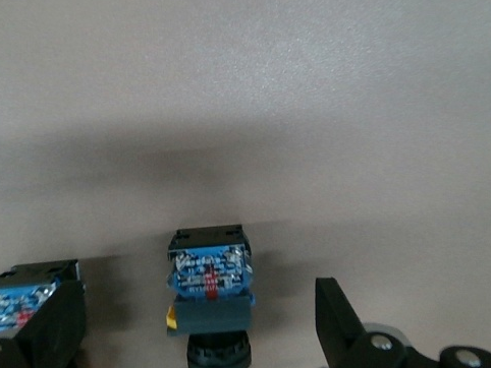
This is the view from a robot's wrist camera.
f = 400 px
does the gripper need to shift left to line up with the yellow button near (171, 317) yes
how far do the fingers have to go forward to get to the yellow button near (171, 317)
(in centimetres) 1.3
